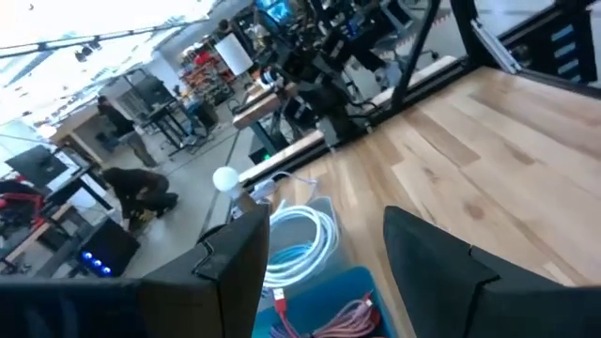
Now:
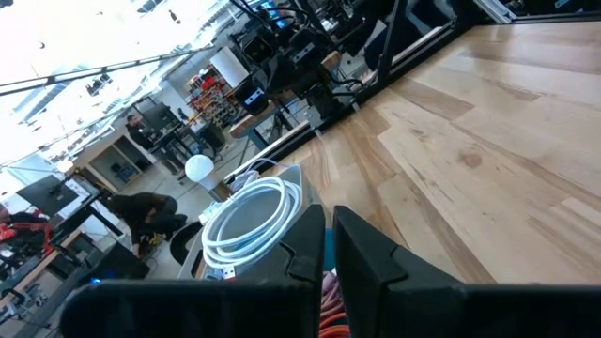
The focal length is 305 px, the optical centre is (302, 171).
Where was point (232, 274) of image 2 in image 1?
[281, 296]
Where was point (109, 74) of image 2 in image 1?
[100, 43]
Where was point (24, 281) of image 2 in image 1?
[16, 251]
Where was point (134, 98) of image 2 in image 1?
[124, 66]
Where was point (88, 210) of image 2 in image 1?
[78, 183]
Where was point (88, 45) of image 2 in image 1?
[79, 10]
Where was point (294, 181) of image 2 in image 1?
[324, 211]
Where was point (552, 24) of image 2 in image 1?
[550, 87]
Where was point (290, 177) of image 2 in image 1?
[320, 207]
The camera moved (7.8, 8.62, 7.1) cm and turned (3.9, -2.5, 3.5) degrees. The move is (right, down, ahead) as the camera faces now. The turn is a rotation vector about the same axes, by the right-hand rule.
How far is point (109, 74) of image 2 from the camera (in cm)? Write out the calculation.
Same point in image 1: (100, 43)
Lens distortion: small
Without the rotation = (100, 43) rotated by (-3.9, 2.5, -3.5) degrees = (117, 81)
Parallax in x = 117 - 109 = 8 px, too small to triangulate
Depth ~ 503.8 cm
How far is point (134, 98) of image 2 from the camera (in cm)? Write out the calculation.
Same point in image 1: (124, 66)
Lens distortion: small
Without the rotation = (124, 66) rotated by (-3.9, 2.5, -3.5) degrees = (139, 101)
Parallax in x = 139 - 134 = 5 px, too small to triangulate
Depth ~ 520.5 cm
